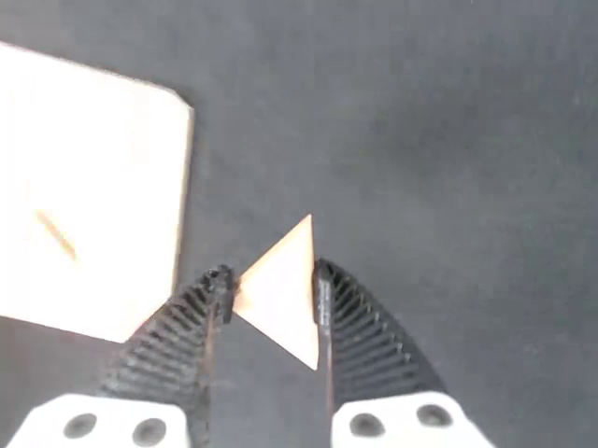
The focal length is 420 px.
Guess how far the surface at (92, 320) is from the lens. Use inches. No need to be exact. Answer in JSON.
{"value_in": 9}
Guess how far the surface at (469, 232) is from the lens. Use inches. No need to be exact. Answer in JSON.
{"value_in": 8}
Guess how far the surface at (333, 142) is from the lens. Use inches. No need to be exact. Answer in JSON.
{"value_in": 7}
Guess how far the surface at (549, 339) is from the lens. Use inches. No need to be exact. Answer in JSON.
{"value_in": 9}
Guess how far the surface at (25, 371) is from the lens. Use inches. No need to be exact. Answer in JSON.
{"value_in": 9}
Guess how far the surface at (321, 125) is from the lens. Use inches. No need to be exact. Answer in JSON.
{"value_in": 7}
